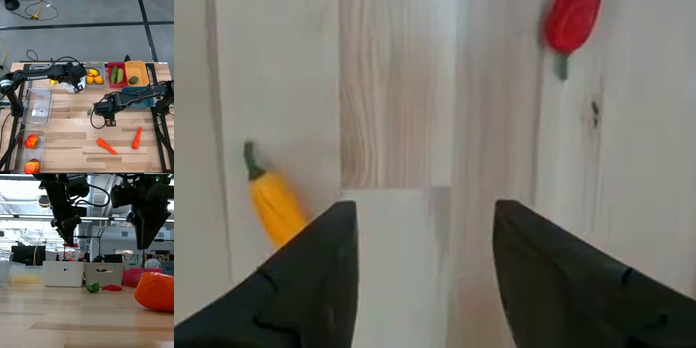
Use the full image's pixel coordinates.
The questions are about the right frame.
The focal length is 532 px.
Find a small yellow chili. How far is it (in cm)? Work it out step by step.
Position in the image: (275, 202)
Edges: (251, 200), (287, 182)
Apparent size = sqrt((287 - 251)^2 + (200 - 182)^2) = 40 px
True size ≈ 1.5 cm
Distance from the camera = focal length * true size / apparent size = 532 * 1.5 / 40 = 19.9 cm
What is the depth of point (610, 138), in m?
0.214
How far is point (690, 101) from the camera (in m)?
0.214
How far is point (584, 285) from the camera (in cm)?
7.0
